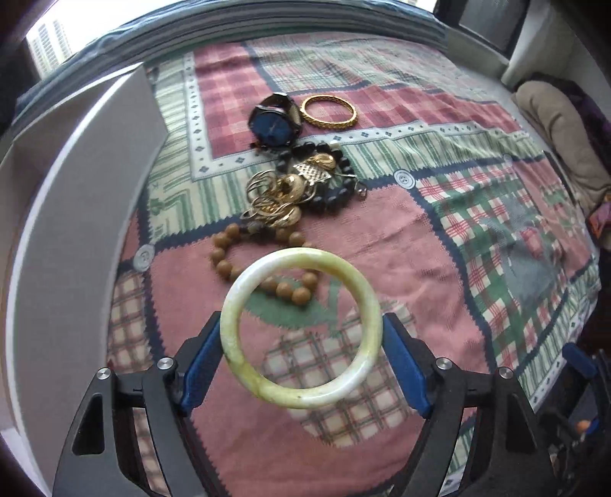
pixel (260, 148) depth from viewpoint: 20.6 cm
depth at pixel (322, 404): 9.0 cm
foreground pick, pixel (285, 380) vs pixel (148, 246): Pixel (285, 380)
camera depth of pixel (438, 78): 32.3 cm
